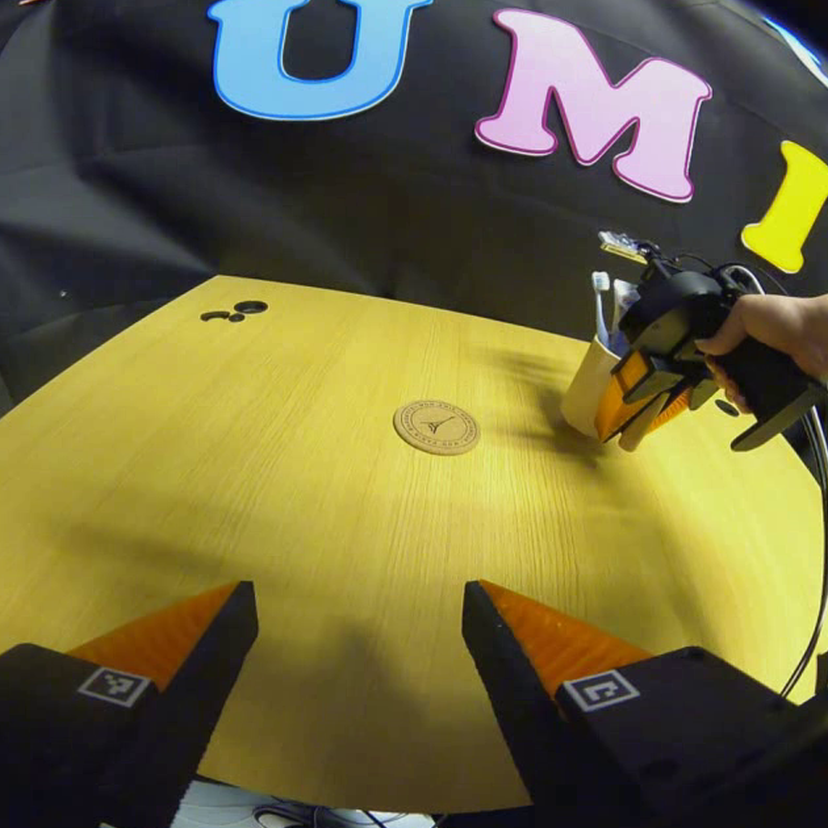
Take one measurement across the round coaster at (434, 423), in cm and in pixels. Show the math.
True span: about 9.1 cm
Edge pixels: (394, 427), (477, 427)
Span in the image = 477 - 394 = 83 px
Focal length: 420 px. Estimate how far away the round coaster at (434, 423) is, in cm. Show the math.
Distance from the camera = focal length * true span / span in the image = 420 * 9.1 / 83 = 46.0 cm
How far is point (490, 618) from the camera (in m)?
0.121
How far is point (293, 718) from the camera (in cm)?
17.5
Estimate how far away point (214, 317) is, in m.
0.598
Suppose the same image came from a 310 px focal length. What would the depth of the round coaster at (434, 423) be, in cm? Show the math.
Distance from the camera = focal length * true span / span in the image = 310 * 9.1 / 83 = 34.0 cm
